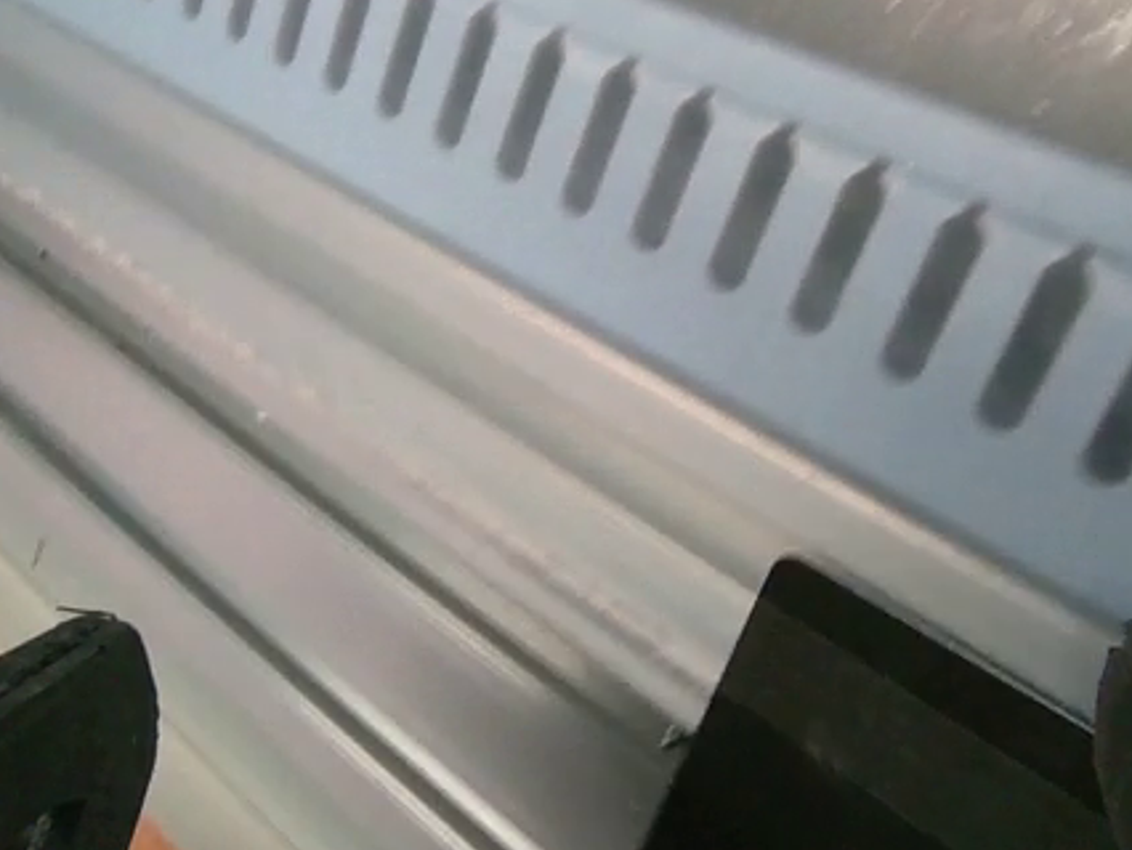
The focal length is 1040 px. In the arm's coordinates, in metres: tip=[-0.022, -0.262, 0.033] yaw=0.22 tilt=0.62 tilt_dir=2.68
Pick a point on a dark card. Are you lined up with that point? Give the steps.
Dark card: pixel (870, 814)
Going straight down, the gripper lands at: (746, 592)
Error right in the image: about 0.015 m
Error up in the image: about -0.023 m
Image right, in the arm's axes = (cos(yaw), sin(yaw)) = (cos(0.22), sin(0.22)) = (0.976, 0.218)
Image up, in the arm's axes = (-sin(yaw), cos(yaw)) = (-0.218, 0.976)
Move = error right * image right + error up * image up = 0.015 * (0.976, 0.218) + (-0.023) * (-0.218, 0.976) = (0.020, -0.019) m
Goal = tip + move = (-0.022, -0.262) + (0.020, -0.019) = (-0.002, -0.281) m
Length of the move = sqrt(0.020^2 + (-0.019)^2) = 0.028 m
Lined up (within 0.02 m)? 0.028 >= 0.02, so no
